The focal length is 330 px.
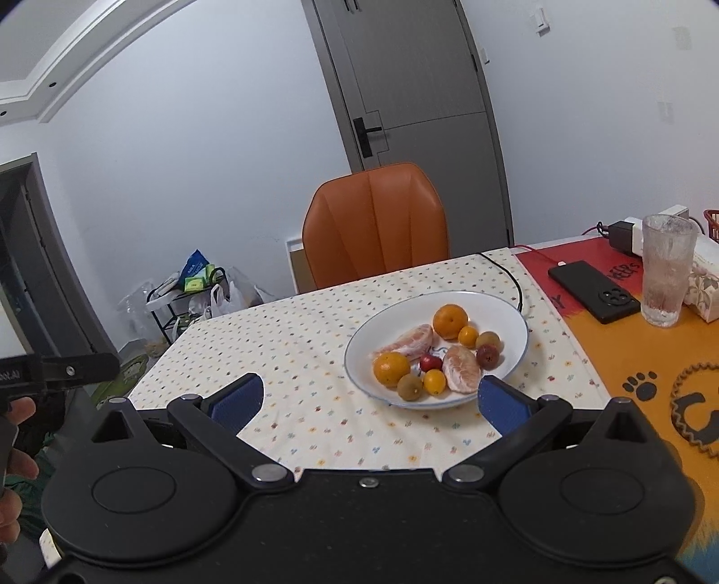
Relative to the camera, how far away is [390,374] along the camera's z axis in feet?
1.138

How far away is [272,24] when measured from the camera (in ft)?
4.724

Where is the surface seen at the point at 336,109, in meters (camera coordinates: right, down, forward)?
(-0.184, -1.062, 1.690)

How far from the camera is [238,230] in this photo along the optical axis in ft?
6.665

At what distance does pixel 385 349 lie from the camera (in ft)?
1.319

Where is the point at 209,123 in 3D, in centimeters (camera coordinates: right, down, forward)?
(-99.3, -107.4, 171.5)

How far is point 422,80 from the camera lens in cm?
159.6

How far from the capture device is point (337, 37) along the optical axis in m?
1.481

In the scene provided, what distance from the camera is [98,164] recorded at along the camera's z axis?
1764 mm

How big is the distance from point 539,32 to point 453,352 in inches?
49.12

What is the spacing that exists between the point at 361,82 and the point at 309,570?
2.011m

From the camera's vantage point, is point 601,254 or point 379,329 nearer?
point 379,329

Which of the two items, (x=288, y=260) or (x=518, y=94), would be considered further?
(x=288, y=260)

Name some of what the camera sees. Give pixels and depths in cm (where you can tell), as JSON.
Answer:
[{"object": "black phone", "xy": [593, 291], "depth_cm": 39.8}, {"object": "frosted glass", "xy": [666, 270]}, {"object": "orange chair", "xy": [375, 225], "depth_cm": 112.1}, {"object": "grey door", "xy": [418, 103], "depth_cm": 166.5}, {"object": "plate", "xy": [360, 346], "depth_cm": 40.5}, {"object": "kiwi", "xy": [410, 387], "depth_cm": 32.6}]

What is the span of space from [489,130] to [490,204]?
1.515 ft

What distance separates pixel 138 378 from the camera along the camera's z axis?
2054 millimetres

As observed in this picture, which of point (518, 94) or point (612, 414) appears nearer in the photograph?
point (612, 414)

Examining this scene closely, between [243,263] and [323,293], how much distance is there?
5.474ft
